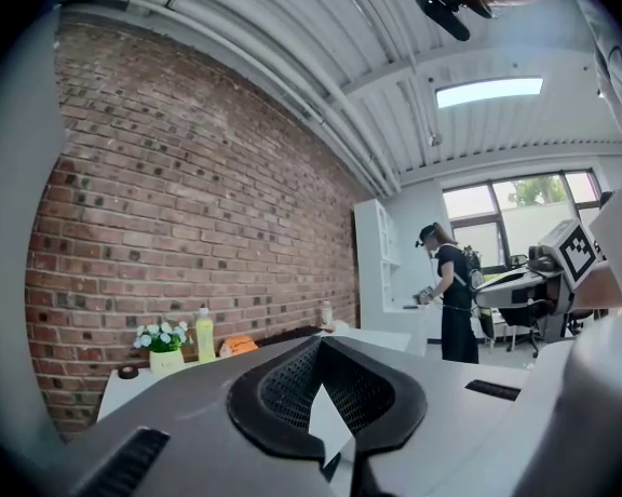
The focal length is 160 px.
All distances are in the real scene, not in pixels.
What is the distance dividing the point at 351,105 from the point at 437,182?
81.23 inches

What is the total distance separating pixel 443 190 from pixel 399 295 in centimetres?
205.4

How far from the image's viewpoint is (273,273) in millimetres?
910

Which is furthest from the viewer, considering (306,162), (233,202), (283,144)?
(306,162)

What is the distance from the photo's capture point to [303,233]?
1163 mm

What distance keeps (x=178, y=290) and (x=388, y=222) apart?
218.4cm

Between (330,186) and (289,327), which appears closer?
(289,327)

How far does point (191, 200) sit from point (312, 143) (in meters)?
1.262

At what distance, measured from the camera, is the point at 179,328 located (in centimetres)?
43.5

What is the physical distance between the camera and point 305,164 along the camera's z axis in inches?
50.79

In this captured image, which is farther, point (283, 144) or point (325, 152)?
point (325, 152)

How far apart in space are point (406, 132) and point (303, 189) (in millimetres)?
1793

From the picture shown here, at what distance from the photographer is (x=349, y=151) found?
171.3 centimetres

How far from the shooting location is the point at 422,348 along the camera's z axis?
116.6 centimetres

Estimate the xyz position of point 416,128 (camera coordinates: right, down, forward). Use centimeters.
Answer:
(136.0, -160.7, 164.9)

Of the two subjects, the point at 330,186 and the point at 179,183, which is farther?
the point at 330,186

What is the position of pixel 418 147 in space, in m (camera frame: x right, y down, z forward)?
(1.587, -1.536, 1.967)

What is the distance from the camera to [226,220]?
2.416ft

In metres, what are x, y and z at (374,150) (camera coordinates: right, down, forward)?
(0.720, -1.141, 1.673)

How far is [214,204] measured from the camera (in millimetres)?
697

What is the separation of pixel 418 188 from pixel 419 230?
2.527 feet

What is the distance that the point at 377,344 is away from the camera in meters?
0.705

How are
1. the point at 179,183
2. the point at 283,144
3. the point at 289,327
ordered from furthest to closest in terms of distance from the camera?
the point at 283,144 → the point at 289,327 → the point at 179,183
